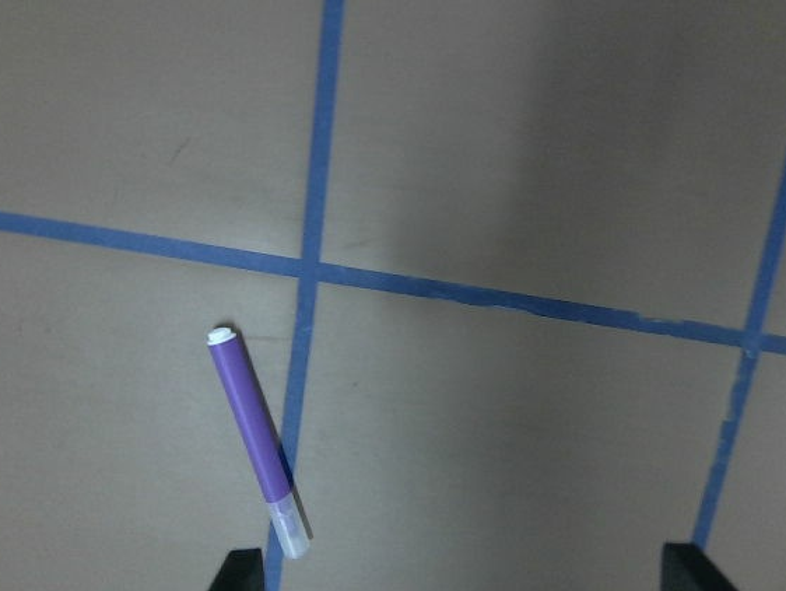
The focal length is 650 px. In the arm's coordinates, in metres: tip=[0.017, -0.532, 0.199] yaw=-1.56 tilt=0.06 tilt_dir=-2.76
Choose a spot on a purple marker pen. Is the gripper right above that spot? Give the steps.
Purple marker pen: at (252, 439)
Where the gripper would land: (426, 375)
Error right in the image ≈ -0.093 m
Error up in the image ≈ -0.031 m
Image right, in the arm's axes = (cos(yaw), sin(yaw)) = (cos(-1.56), sin(-1.56)) = (0.011, -1.000)
Image up, in the arm's axes = (-sin(yaw), cos(yaw)) = (1.000, 0.011)
Move = error right * image right + error up * image up = -0.093 * (0.011, -1.000) + (-0.031) * (1.000, 0.011) = (-0.032, 0.093) m
Goal = tip + move = (0.017, -0.532) + (-0.032, 0.093) = (-0.015, -0.439) m
Distance to move = sqrt((-0.032)^2 + 0.093^2) = 0.098 m
Lined up (within 0.02 m)? 0.098 >= 0.02, so no
